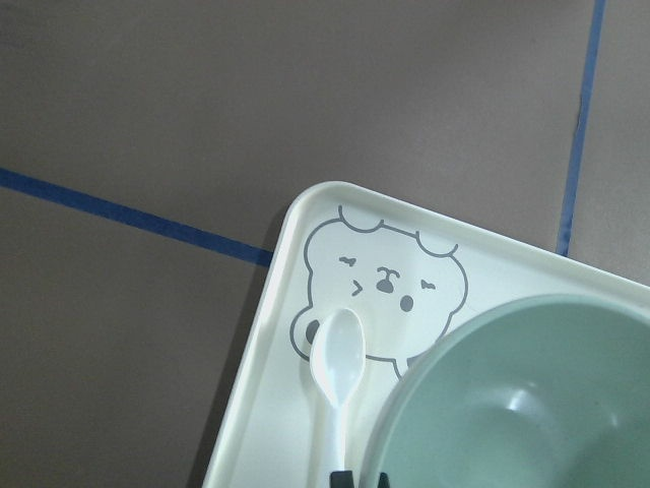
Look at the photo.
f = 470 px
viewer distance to the spot at (520, 123): 34.6 centimetres
estimated 3D distance, the spot at (320, 39) to the spot at (228, 421): 24.6 centimetres
camera-to-spot at (384, 307) distance: 29.7 centimetres
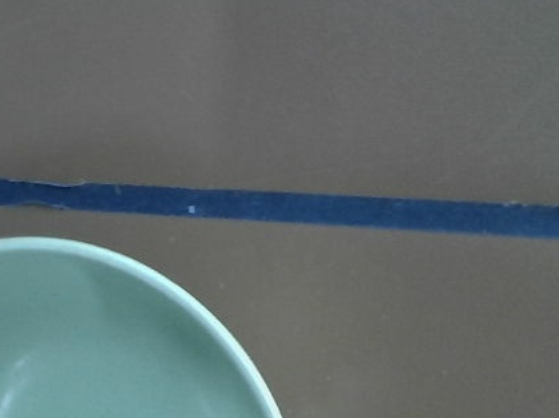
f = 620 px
viewer distance to the spot at (369, 315): 20.0 centimetres
estimated 3D distance, the spot at (102, 369) to the spot at (277, 171): 8.2 centimetres
camera-to-spot at (379, 381) distance: 20.0 centimetres
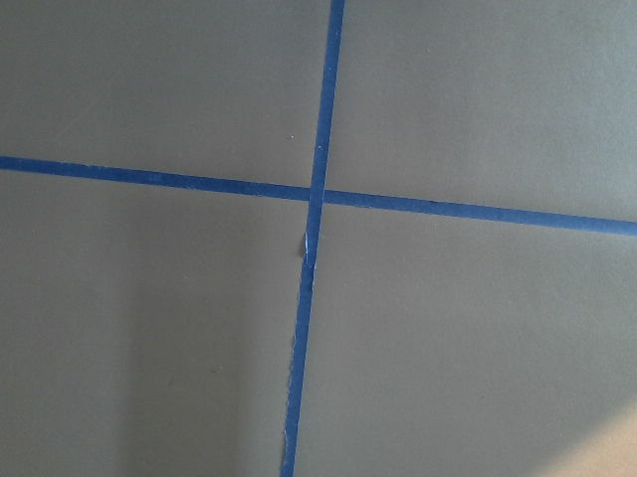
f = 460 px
viewer distance to the spot at (201, 349): 34.3 centimetres
estimated 3D distance, the spot at (203, 311) to the spot at (25, 438): 16.4 centimetres
camera-to-spot at (226, 33) distance: 34.1 centimetres
